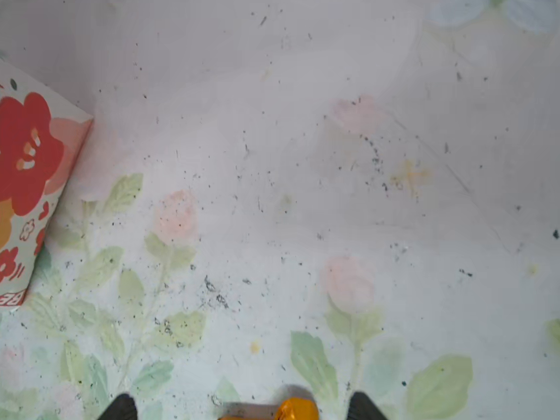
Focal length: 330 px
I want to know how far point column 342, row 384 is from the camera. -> 24.9 centimeters
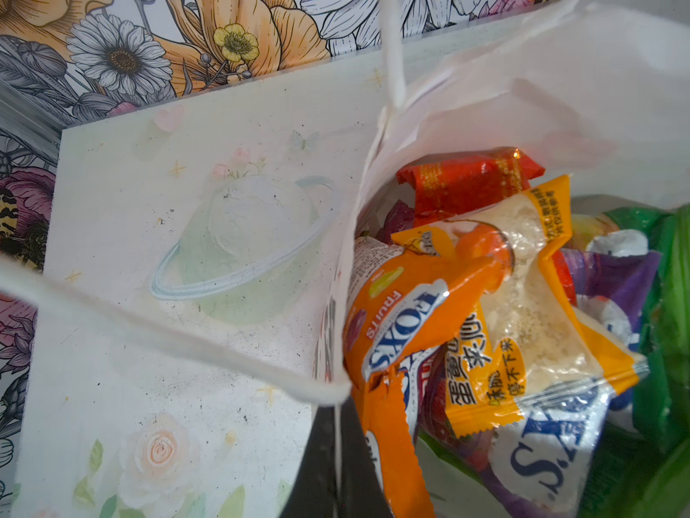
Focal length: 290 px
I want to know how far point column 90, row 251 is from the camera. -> 40.5 centimeters
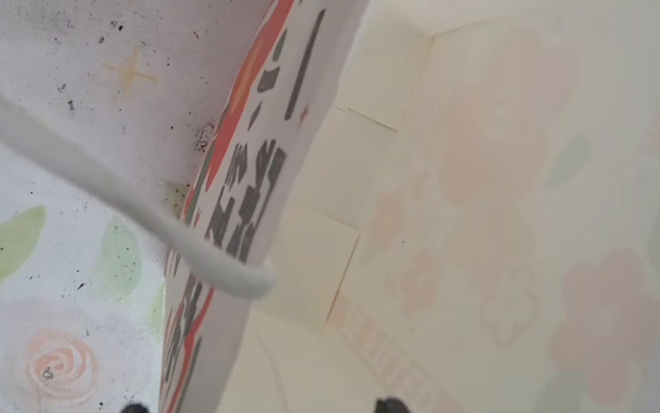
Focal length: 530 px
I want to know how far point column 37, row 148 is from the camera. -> 30.1 centimeters
